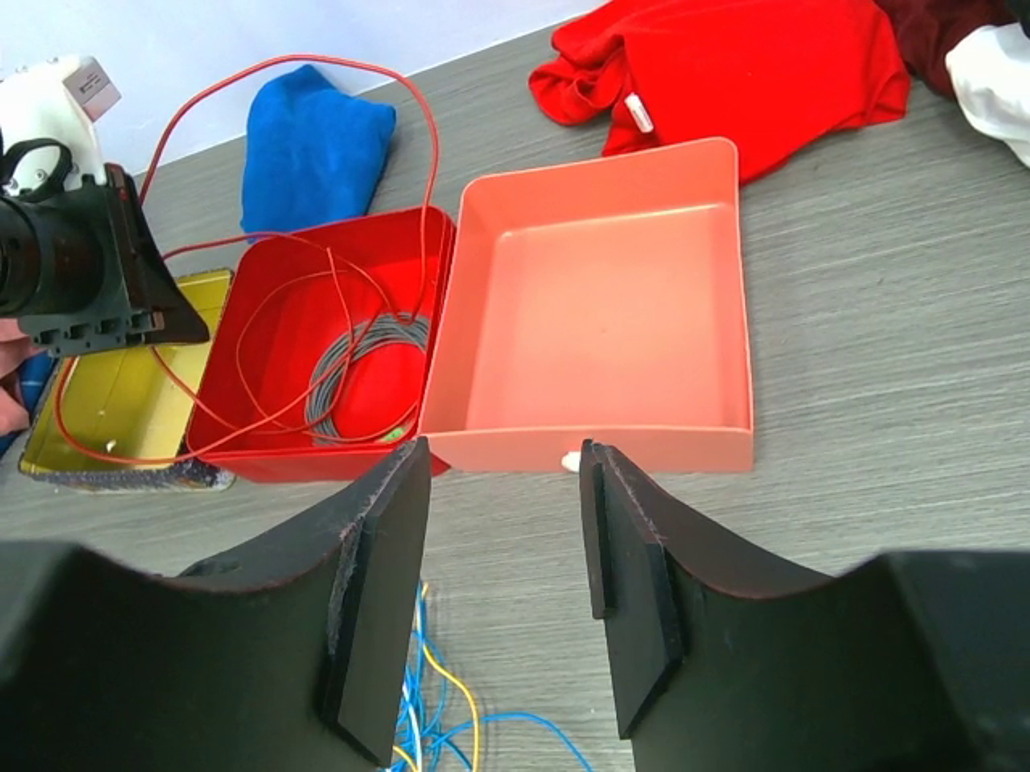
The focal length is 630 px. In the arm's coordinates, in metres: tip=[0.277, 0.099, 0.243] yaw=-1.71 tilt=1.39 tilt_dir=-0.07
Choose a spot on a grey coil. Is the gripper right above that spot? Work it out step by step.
Grey coil: at (388, 330)
Going straight down, the gripper lands at: (667, 610)
Error right in the image ~ -0.185 m
Error up in the image ~ 0.208 m
Image right, in the arm's axes = (cos(yaw), sin(yaw)) = (cos(-1.71), sin(-1.71)) = (-0.139, -0.990)
Image up, in the arm's axes = (-sin(yaw), cos(yaw)) = (0.990, -0.139)
Move = error right * image right + error up * image up = -0.185 * (-0.139, -0.990) + 0.208 * (0.990, -0.139) = (0.232, 0.154) m
Goal = tip + move = (0.277, 0.099) + (0.232, 0.154) = (0.509, 0.253) m
Distance to move = sqrt(0.232**2 + 0.154**2) = 0.278 m
Lined up (within 0.02 m)? 0.278 >= 0.02, so no
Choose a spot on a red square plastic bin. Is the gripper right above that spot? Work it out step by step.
Red square plastic bin: at (284, 296)
Going straight down, the gripper lands at: (667, 610)
Error right in the image ~ -0.288 m
Error up in the image ~ 0.263 m
Image right, in the arm's axes = (cos(yaw), sin(yaw)) = (cos(-1.71), sin(-1.71)) = (-0.139, -0.990)
Image up, in the arm's axes = (-sin(yaw), cos(yaw)) = (0.990, -0.139)
Move = error right * image right + error up * image up = -0.288 * (-0.139, -0.990) + 0.263 * (0.990, -0.139) = (0.300, 0.249) m
Goal = tip + move = (0.277, 0.099) + (0.300, 0.249) = (0.577, 0.348) m
Distance to move = sqrt(0.300**2 + 0.249**2) = 0.390 m
Lined up (within 0.02 m)? 0.390 >= 0.02, so no
